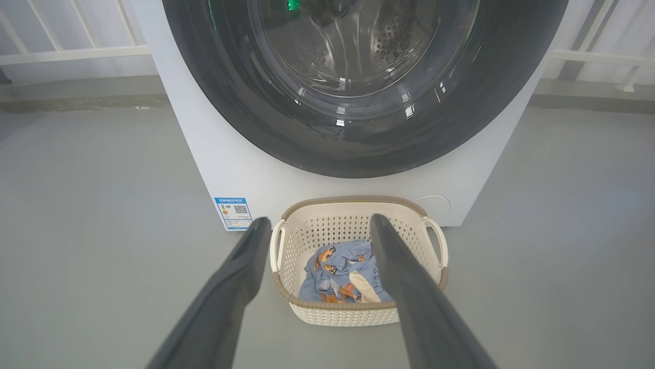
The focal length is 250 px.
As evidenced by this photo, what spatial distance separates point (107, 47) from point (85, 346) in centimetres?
115.0

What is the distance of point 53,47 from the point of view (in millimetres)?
998

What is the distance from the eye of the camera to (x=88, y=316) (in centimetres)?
46.5

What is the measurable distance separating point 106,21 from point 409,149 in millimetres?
1295

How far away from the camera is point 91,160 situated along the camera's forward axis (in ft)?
2.701

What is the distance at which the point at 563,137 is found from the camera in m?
0.966

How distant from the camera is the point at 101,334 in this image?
0.444 meters

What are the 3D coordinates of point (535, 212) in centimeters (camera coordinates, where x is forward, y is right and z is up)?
(66.1, 56.4, -8.5)

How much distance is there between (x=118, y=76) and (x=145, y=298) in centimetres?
117.5

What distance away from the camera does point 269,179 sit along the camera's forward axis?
0.488m

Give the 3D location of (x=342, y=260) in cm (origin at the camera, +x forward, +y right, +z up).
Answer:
(47.3, 3.1, -15.0)

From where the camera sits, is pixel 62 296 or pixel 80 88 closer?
pixel 62 296

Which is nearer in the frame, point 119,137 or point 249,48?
point 249,48

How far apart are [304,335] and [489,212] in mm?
556

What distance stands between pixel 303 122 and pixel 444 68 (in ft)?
0.742

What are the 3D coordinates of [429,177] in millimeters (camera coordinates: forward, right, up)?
(496, 206, 7)

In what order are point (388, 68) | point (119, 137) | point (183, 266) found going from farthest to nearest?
point (119, 137) > point (183, 266) > point (388, 68)

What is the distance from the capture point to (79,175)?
770mm

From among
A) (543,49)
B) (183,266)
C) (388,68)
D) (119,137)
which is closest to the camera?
(543,49)

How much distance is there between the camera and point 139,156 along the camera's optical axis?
0.844 metres

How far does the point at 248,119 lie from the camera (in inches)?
14.76

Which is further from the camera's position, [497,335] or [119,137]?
[119,137]

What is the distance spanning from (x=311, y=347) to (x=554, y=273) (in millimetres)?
539
